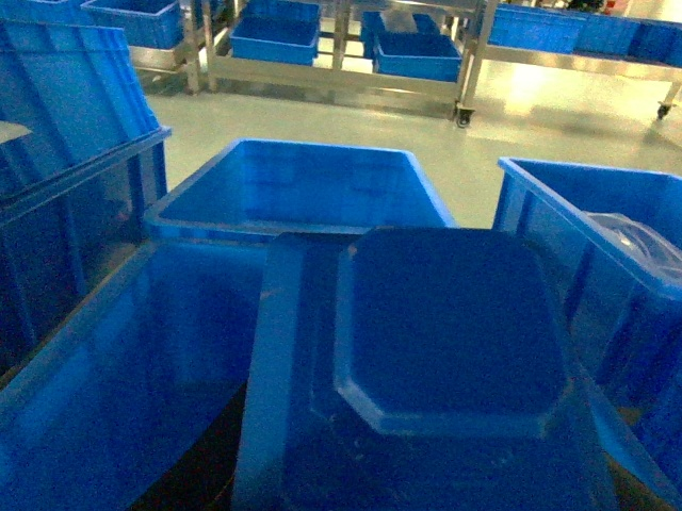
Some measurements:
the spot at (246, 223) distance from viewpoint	32 in.
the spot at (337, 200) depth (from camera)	32 in.
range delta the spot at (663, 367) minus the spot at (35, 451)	7 in.
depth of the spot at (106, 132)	23 in.
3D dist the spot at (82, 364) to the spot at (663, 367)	19 in.
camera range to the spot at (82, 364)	10 in.
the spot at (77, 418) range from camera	10 in.
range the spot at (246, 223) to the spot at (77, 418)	23 in.
